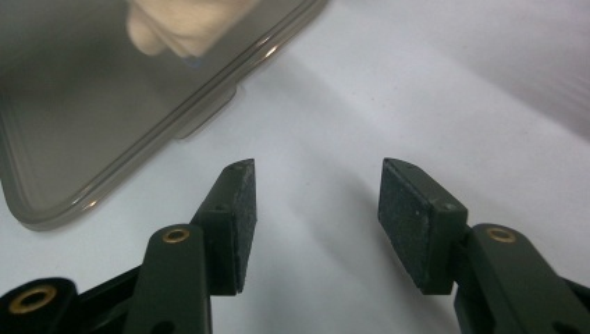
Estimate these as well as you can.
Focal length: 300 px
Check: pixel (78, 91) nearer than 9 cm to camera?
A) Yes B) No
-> B
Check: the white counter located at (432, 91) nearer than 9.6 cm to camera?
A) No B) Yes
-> A
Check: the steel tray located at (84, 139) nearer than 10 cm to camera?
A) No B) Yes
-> A
